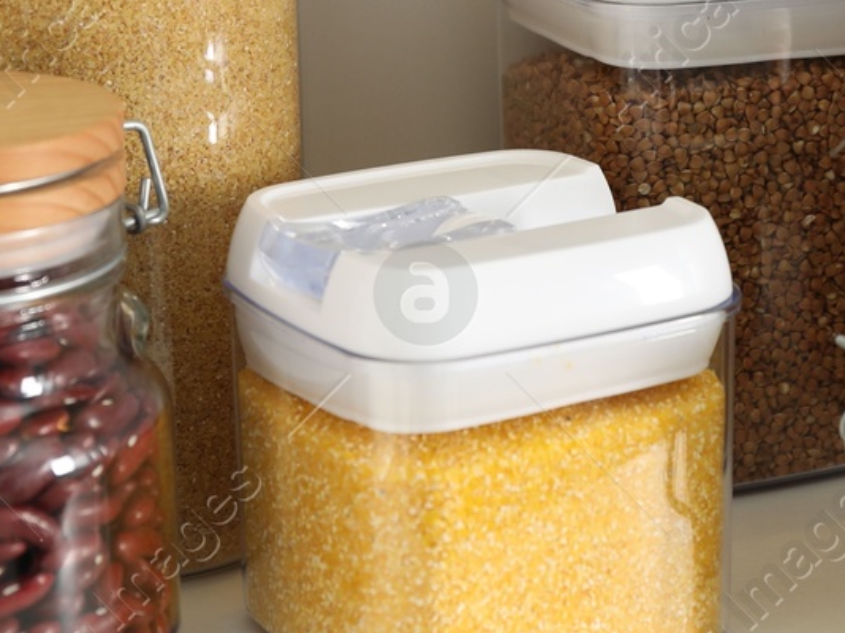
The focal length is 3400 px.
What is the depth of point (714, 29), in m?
0.80
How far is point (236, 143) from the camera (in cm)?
76.6
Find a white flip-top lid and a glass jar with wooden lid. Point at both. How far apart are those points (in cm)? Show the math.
White flip-top lid: at (473, 287), depth: about 70.2 cm
Glass jar with wooden lid: at (135, 13), depth: about 74.5 cm
Gap in the image plane: about 9.6 cm
Depth gap = 74.5 - 70.2 = 4.3 cm
Straight-line distance = sqrt(gap in the image plane^2 + depth gap^2) = sqrt(9.6^2 + 4.3^2) = 10.5 cm
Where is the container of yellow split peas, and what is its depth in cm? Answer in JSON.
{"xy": [481, 429], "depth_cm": 70.9}
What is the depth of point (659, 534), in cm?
73.2
